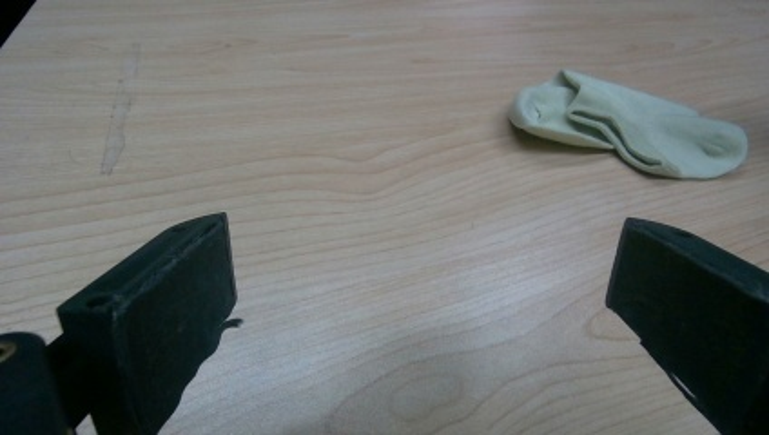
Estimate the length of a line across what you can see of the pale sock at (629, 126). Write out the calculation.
Real size ≈ 12.7 cm
Edges: (522, 91), (740, 163)
Size in the image = sqrt((740 - 522)^2 + (163 - 91)^2) = 230 px
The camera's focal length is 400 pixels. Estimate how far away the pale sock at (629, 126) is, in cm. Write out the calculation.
Distance from the camera = focal length * real size / size in the image = 400 * 12.7 / 230 = 22.1 cm
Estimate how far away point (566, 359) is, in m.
0.136
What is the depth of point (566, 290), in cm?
15.7
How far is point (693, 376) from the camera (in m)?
0.071
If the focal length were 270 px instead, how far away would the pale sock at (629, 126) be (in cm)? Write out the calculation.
Distance from the camera = focal length * real size / size in the image = 270 * 12.7 / 230 = 14.9 cm
